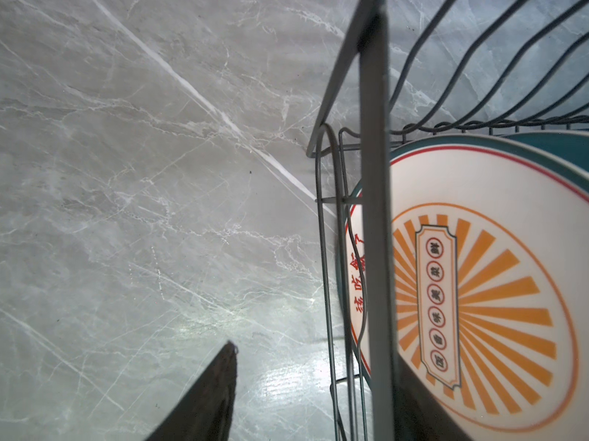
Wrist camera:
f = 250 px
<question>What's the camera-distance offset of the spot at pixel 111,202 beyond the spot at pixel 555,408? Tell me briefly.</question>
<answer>It's 104 mm deeper.</answer>
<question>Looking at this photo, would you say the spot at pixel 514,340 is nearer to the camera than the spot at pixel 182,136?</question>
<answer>yep</answer>
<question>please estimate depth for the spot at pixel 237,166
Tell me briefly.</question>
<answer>Somewhere near 206 mm.</answer>
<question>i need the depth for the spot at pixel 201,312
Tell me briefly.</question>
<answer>The spot at pixel 201,312 sits about 209 mm away.</answer>
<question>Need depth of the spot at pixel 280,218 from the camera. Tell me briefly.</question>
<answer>The spot at pixel 280,218 sits about 211 mm away.</answer>
